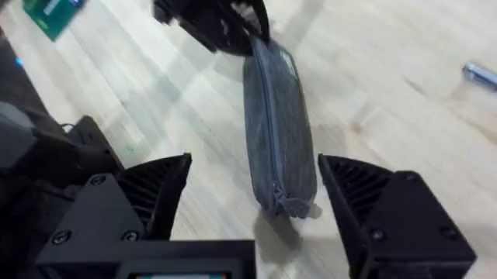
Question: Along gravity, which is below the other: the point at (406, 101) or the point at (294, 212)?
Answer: The point at (406, 101)

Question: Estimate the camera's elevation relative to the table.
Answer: 37.5 cm

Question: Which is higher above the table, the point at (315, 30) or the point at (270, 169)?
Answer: The point at (270, 169)

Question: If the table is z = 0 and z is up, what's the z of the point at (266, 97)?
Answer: 9.3 cm

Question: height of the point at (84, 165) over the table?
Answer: 6.8 cm

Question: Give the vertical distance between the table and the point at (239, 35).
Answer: 10.5 cm

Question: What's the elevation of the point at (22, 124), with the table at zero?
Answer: 16.2 cm

